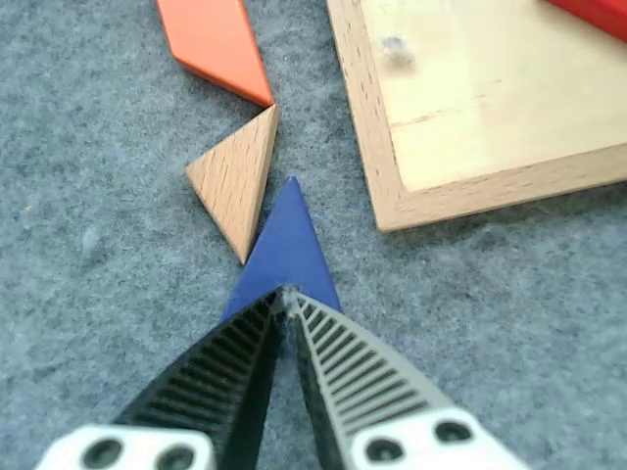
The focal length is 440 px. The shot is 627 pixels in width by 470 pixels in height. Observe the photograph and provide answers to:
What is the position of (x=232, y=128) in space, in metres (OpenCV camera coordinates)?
(-0.026, -0.034, 0.142)

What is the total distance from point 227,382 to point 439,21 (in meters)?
0.117

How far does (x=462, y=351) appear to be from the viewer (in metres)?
0.129

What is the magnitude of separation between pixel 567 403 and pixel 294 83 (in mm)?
123

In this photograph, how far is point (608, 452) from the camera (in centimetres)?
12.2

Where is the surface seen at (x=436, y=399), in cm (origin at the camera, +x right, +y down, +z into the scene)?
(2.3, 3.1, 8.3)

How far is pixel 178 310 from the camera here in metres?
0.140

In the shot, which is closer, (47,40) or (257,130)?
(257,130)

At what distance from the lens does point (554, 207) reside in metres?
0.128

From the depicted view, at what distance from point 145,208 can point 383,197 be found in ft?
0.251

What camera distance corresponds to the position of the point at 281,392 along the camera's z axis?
13.6 cm

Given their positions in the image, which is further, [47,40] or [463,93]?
[47,40]

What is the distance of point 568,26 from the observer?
0.420 ft

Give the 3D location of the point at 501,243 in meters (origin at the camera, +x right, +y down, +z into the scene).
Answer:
(0.055, 0.003, 0.129)

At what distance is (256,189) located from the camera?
131mm

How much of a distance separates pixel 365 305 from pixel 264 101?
6.9cm

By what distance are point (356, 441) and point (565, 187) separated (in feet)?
0.301

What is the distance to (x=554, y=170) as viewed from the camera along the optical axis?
126mm

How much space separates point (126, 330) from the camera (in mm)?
142

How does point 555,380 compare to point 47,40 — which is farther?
point 47,40

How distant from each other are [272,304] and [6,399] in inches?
3.95
